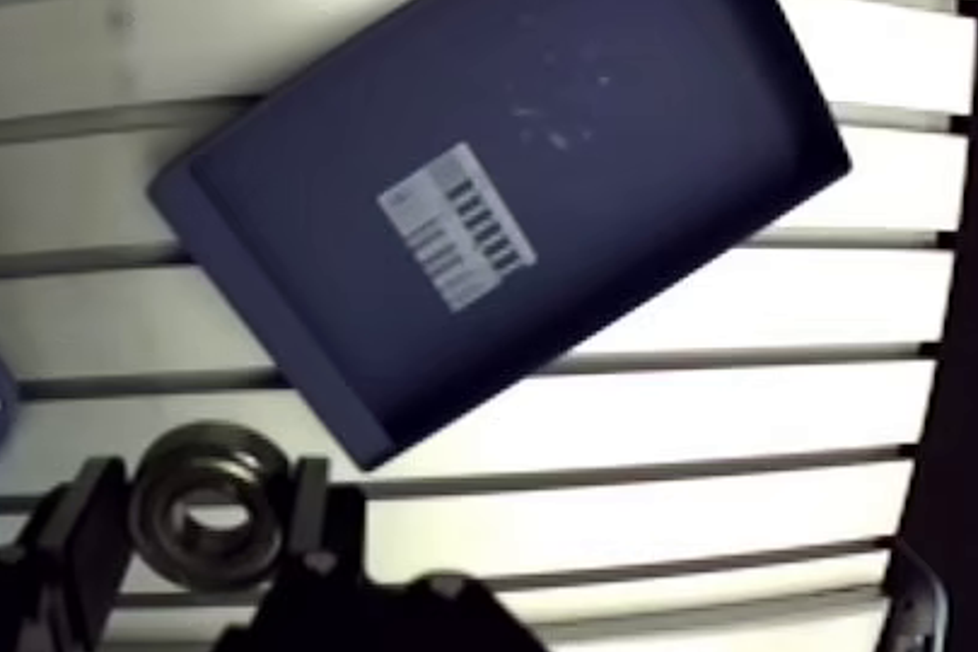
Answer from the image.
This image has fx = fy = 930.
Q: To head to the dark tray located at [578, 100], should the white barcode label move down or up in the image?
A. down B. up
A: B
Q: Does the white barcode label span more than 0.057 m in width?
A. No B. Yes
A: A
